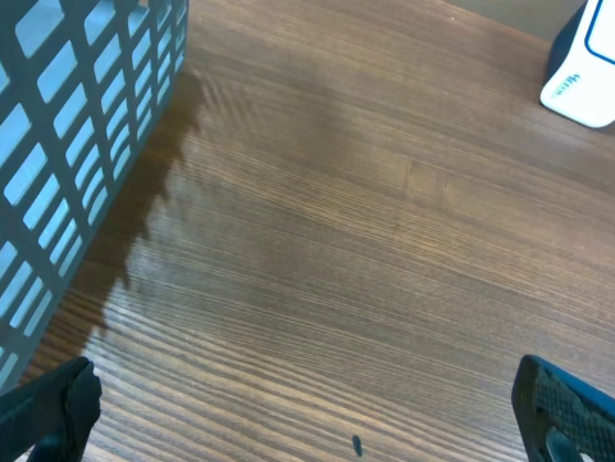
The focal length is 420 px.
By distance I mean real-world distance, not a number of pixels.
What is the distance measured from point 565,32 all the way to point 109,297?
566mm

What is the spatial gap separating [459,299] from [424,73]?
10.38 inches

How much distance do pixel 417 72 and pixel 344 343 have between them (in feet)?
1.046

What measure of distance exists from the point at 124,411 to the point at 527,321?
0.316m

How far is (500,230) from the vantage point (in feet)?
1.271

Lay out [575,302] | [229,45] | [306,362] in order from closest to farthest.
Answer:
[306,362], [575,302], [229,45]

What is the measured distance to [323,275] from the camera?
0.330 m

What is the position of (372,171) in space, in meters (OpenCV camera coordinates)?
(0.060, -0.055, 0.388)

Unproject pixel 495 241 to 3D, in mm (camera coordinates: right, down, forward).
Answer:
(172, 10, 380)

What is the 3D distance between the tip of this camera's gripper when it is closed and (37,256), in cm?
16.7

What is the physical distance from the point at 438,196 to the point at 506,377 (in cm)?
16.5

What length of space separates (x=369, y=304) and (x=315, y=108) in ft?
0.659

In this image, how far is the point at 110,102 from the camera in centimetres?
22.1

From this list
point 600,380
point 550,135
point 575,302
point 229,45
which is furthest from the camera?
point 550,135

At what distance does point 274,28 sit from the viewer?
45.1 centimetres

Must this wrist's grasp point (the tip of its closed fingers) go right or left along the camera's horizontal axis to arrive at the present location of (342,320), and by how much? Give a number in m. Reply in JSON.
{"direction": "right", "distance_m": 0.028}

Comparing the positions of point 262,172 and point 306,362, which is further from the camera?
point 262,172

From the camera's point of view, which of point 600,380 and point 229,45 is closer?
point 600,380

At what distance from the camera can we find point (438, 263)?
35.7cm

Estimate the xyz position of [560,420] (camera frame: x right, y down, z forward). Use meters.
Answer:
(0.048, 0.036, 0.078)

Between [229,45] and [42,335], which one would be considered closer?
[42,335]

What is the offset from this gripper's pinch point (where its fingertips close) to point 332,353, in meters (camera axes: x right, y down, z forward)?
(0.019, 0.056, 0.209)

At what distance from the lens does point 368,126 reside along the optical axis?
413 mm

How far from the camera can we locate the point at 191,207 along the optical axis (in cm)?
33.4

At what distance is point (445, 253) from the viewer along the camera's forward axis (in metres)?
0.363

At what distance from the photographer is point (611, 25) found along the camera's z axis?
0.449 m

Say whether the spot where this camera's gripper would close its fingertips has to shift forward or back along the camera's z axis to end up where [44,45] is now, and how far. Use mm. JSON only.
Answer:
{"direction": "forward", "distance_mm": 53}
